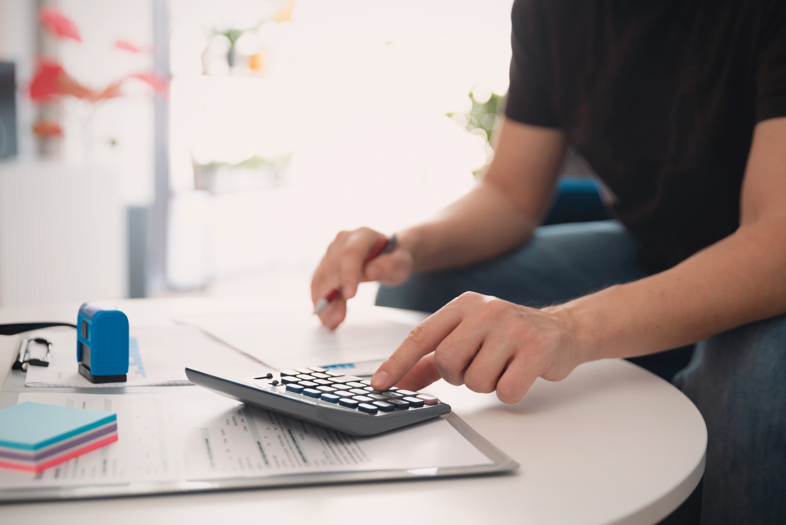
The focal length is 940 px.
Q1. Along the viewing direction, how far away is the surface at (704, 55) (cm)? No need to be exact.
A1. Estimated at 110 centimeters.

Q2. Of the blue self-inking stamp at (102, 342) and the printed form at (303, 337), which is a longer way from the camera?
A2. The printed form lies farther out.

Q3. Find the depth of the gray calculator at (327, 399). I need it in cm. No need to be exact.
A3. Somewhere near 62 centimeters.

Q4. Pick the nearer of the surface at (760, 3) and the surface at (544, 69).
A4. It looks like the surface at (760, 3) is nearer.

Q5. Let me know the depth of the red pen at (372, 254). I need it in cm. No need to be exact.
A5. Close to 100 centimeters.

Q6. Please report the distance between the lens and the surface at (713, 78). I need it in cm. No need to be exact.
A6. Close to 110 centimeters.

